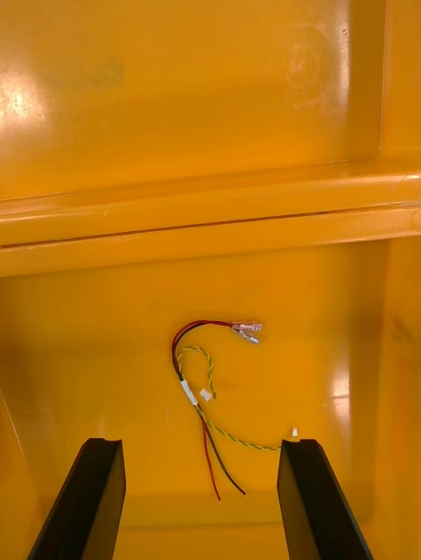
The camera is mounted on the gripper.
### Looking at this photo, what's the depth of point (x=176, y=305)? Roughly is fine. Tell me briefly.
Point (x=176, y=305) appears at a camera distance of 0.25 metres.

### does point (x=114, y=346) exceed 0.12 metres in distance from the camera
yes

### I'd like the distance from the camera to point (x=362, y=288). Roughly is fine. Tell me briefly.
Point (x=362, y=288) sits 0.25 metres from the camera.

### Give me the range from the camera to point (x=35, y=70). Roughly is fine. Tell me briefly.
The distance between the lens and point (x=35, y=70) is 0.20 metres.

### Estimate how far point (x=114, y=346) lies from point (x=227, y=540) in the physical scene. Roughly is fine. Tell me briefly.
The segment joining point (x=227, y=540) and point (x=114, y=346) has a length of 0.21 metres.

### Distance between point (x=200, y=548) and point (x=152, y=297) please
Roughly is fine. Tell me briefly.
Point (x=200, y=548) and point (x=152, y=297) sit about 0.24 metres from each other.

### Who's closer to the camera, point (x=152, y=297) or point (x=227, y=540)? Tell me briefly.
Between point (x=152, y=297) and point (x=227, y=540), the one closer to the camera is point (x=152, y=297).

